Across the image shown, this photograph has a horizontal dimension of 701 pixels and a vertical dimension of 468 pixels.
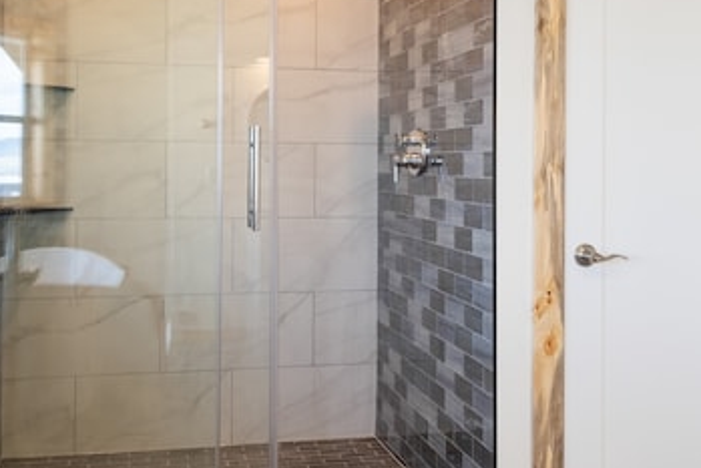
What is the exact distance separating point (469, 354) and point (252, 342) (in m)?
0.73

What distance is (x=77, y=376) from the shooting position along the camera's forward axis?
91.6 inches

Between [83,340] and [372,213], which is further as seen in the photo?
[372,213]

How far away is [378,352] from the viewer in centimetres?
352

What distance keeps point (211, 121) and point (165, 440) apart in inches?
37.6

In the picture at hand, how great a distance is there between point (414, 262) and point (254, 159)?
41.1 inches

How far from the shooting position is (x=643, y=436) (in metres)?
2.55

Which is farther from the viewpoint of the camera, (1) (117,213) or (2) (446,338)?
(2) (446,338)

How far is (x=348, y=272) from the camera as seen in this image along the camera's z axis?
3493 mm

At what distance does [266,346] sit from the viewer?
2.35 m

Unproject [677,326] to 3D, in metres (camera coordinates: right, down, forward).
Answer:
(1.03, 0.29, 2.56)

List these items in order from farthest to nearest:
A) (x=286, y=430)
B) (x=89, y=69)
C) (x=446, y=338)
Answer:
(x=286, y=430)
(x=446, y=338)
(x=89, y=69)

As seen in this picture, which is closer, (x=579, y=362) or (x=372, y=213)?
(x=579, y=362)

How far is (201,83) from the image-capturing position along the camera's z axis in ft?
7.30

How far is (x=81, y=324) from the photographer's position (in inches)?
90.2

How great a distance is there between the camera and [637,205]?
2.50 meters

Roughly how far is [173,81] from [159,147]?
7.8 inches

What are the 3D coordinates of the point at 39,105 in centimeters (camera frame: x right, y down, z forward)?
(-91, -37, 222)

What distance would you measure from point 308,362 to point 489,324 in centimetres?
122

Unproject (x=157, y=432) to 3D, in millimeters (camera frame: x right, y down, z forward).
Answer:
(-573, 586, 2338)

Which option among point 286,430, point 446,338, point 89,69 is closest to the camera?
point 89,69

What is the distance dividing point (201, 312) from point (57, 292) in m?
0.43

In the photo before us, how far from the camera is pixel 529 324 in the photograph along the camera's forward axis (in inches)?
95.9
